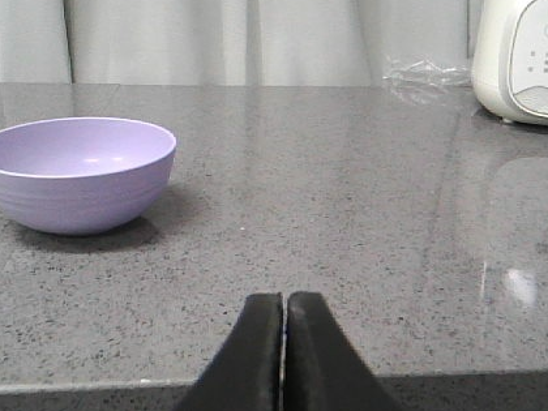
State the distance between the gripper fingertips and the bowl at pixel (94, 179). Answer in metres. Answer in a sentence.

The bowl at pixel (94, 179) lies roughly 0.296 metres from the fingertips.

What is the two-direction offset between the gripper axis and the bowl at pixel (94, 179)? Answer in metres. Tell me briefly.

Go 0.113 metres left and 0.069 metres down.

